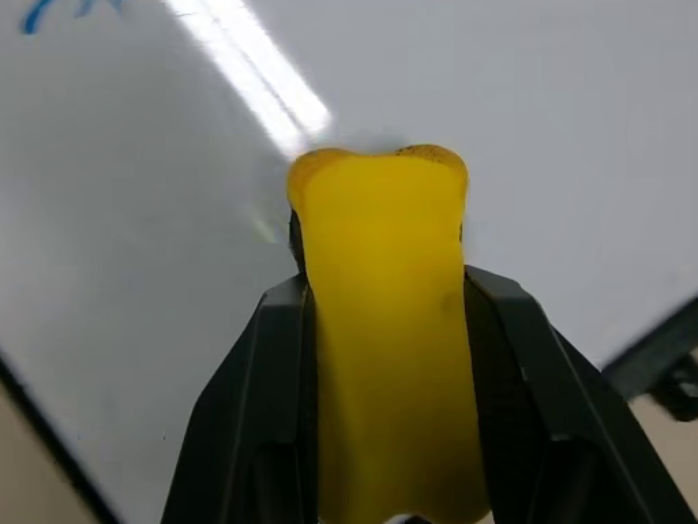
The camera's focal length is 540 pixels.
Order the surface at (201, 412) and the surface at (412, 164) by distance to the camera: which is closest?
surface at (201, 412)
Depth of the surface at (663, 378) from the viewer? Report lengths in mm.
126
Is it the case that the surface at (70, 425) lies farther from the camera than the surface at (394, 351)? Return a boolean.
true
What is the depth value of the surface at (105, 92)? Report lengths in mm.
119
